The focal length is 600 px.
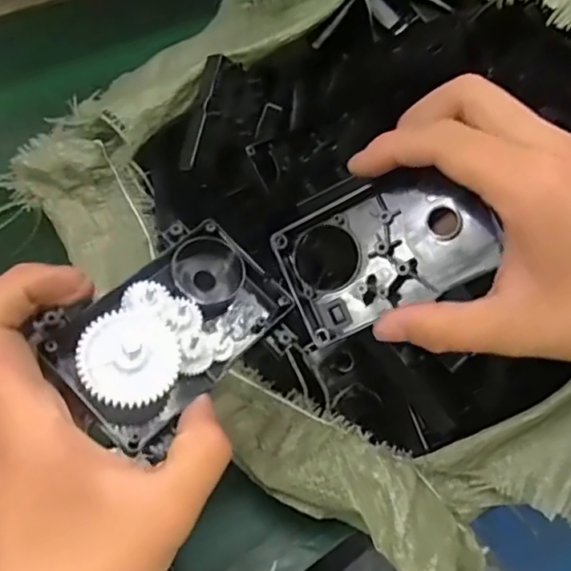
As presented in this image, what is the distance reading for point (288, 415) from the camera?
1.409 ft

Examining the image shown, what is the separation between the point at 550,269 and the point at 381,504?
222 millimetres

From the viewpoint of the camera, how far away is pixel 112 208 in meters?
0.53

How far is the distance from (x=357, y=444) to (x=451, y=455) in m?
0.06

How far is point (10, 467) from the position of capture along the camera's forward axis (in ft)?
0.66

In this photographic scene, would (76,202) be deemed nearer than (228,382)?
No

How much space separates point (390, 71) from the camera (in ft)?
1.64

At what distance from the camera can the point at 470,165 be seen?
23.0cm

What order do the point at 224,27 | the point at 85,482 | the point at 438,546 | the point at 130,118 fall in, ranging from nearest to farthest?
the point at 85,482
the point at 438,546
the point at 130,118
the point at 224,27

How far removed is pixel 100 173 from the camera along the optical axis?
515mm

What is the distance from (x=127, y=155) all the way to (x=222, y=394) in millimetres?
223

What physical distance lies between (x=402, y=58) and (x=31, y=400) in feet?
1.37

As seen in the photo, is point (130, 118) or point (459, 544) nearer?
point (459, 544)

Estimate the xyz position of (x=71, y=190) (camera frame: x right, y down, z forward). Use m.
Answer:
(-0.181, -0.081, 0.510)

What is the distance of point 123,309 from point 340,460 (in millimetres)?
206

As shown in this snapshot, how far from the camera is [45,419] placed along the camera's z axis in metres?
0.20

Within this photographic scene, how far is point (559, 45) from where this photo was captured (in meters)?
0.43

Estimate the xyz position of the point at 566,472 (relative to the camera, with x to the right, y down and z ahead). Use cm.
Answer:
(18.8, 12.5, 40.2)

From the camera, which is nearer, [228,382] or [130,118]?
[228,382]

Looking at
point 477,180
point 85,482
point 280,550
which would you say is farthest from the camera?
point 280,550

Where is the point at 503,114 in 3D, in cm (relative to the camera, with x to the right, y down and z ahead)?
(9.1, -7.1, 25.0)

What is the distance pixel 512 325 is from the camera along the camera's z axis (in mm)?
247

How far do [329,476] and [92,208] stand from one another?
0.993ft
